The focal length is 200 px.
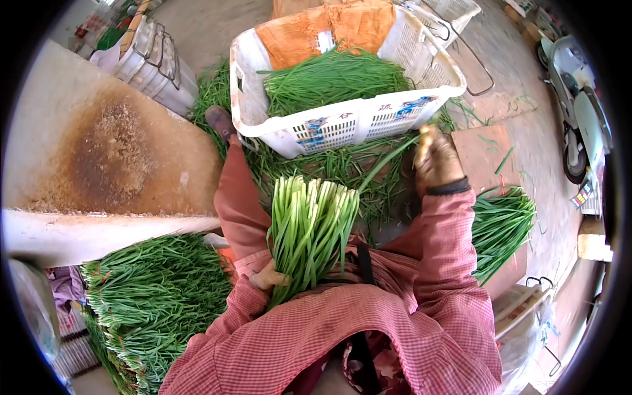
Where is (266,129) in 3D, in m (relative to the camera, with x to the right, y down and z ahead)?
(-0.105, -0.167, 0.451)

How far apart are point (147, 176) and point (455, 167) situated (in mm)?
603

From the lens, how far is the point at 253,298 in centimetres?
33.1

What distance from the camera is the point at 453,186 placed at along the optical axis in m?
0.24

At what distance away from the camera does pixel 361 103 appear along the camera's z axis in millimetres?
439

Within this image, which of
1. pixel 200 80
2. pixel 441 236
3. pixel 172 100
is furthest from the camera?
pixel 200 80

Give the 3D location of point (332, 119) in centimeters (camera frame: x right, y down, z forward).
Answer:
(5.8, -21.0, 49.8)

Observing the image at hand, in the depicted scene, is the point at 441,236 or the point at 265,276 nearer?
the point at 441,236

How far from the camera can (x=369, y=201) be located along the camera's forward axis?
0.79m

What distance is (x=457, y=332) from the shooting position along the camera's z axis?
6.33 inches

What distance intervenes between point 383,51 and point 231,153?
81.5 centimetres

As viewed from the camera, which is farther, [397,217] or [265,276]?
[397,217]

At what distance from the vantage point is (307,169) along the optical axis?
0.80 metres

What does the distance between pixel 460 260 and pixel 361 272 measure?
19.5 cm

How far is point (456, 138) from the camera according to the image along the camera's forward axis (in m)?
0.47

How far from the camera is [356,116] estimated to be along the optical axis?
1.660ft

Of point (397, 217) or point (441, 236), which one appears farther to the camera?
point (397, 217)

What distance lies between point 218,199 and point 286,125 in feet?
0.81

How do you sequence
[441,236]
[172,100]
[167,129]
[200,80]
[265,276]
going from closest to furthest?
[441,236] < [265,276] < [167,129] < [172,100] < [200,80]

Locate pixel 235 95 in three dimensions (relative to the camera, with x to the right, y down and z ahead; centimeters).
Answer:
(-20.6, -28.5, 47.3)

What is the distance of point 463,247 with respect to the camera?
237 mm

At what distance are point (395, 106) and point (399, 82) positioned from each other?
321 mm

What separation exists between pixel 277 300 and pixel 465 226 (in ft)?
1.08
